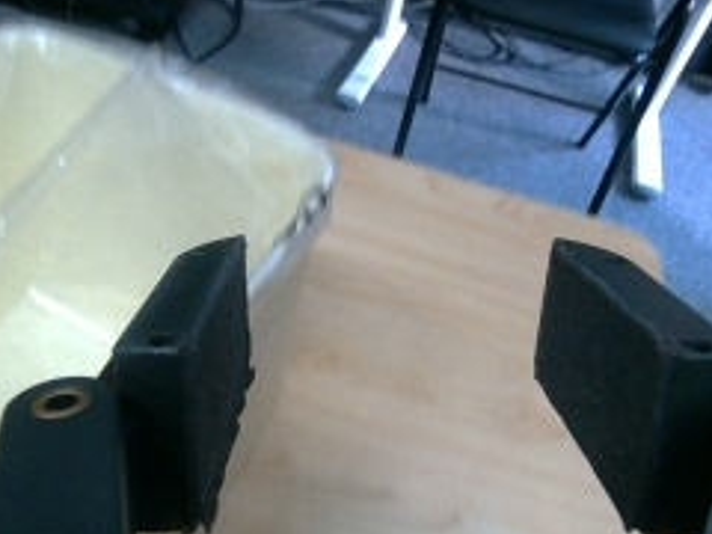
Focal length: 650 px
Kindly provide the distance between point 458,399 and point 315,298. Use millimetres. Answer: ~97 millimetres
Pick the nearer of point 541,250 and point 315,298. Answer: Looks like point 315,298.
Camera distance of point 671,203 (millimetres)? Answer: The depth is 1581 millimetres.
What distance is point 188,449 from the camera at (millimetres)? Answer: I'd estimate 71 millimetres.
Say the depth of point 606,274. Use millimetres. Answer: I'd estimate 85 millimetres.
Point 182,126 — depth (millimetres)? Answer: The depth is 256 millimetres.
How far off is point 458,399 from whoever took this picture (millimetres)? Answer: Close to 337 millimetres.
